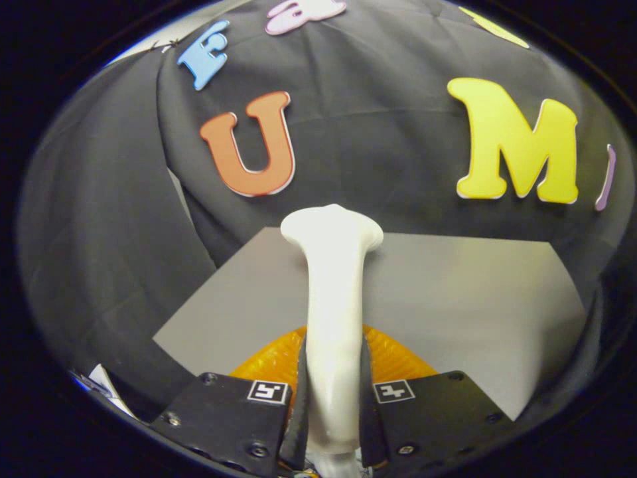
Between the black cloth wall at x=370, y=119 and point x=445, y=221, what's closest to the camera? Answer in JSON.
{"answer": "black cloth wall at x=370, y=119"}

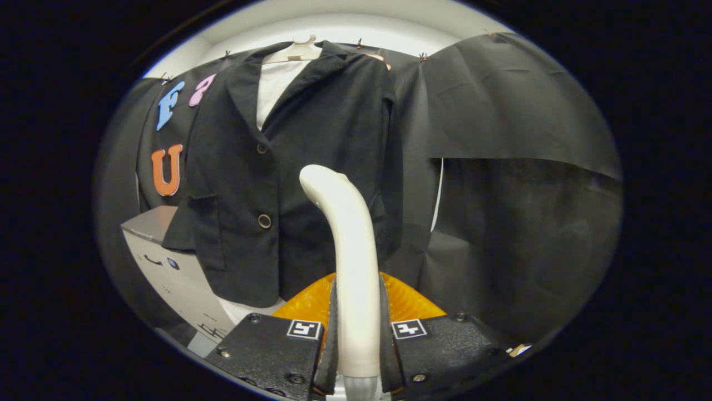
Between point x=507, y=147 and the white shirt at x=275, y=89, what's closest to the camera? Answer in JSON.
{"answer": "white shirt at x=275, y=89"}

